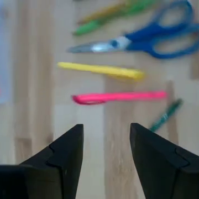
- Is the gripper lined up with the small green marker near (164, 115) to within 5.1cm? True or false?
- false
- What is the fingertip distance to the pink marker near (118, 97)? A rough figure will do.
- 16cm
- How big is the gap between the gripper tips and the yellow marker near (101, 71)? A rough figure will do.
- 17cm
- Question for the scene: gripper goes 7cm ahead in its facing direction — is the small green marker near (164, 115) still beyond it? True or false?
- true
